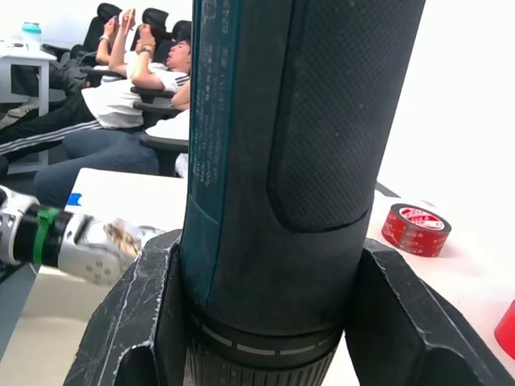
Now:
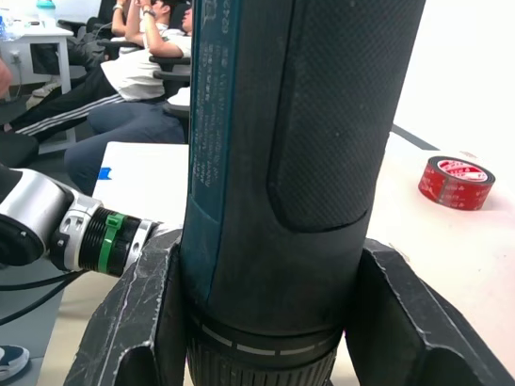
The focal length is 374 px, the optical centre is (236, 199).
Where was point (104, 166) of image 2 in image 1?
[74, 191]
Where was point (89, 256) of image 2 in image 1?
moved
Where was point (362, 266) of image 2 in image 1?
on the gripper
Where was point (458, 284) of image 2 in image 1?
hidden
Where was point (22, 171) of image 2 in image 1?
moved
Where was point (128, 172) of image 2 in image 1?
[99, 199]
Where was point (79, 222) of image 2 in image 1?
moved
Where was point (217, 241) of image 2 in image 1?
on the gripper
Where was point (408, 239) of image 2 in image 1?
hidden
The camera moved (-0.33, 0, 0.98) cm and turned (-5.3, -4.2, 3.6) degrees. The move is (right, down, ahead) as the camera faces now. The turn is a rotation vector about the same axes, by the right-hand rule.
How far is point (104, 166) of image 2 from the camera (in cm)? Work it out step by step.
Match in image 1: (74, 191)
Lens distortion: small
With the camera's turn undone = (74, 191) rotated by (5.3, 4.2, -3.6) degrees = (104, 166)
Parallax in x = 104 − 104 = 0 px, too small to triangulate
Estimated depth ≈ 59.7 cm
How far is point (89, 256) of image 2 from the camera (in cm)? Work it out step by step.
Match in image 1: it moved, so can't triangulate
Estimated depth ≈ 30.2 cm
